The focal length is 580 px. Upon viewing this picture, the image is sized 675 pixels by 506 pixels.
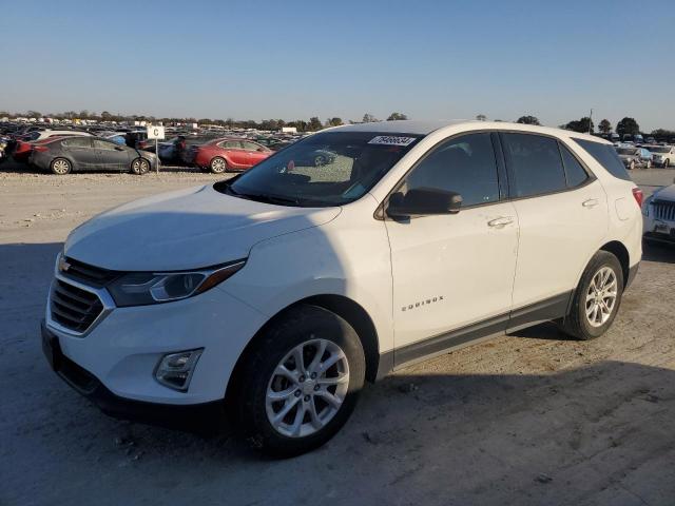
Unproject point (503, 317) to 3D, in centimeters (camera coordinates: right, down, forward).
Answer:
(118, 46, 411)

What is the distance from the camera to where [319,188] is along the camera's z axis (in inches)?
149

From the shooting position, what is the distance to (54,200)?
12.4 m

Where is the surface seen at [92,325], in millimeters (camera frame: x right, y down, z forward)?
(-1188, 350, 2814)

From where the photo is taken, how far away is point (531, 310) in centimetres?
433

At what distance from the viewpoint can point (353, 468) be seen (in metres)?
3.09

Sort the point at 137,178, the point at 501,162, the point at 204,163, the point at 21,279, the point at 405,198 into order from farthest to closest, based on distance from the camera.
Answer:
1. the point at 204,163
2. the point at 137,178
3. the point at 21,279
4. the point at 501,162
5. the point at 405,198

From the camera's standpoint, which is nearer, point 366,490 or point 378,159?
point 366,490

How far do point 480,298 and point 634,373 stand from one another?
4.91 ft

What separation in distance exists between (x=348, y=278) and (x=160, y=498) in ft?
4.68

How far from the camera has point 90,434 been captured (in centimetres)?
332

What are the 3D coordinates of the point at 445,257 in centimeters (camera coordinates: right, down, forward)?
(67, 3, 361)

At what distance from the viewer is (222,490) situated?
2.88 m

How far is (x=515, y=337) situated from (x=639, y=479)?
2117mm

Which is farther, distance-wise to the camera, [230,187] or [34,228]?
[34,228]

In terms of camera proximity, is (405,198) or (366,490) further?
(405,198)

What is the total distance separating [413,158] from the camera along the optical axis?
365 cm

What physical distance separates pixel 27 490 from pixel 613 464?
304 cm

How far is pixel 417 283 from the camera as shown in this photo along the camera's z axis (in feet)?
11.4

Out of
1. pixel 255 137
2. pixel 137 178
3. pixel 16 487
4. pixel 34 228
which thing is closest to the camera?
pixel 16 487

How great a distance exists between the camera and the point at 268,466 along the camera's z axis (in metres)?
3.09

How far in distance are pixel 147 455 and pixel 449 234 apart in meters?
2.17

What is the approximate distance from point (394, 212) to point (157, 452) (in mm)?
1893
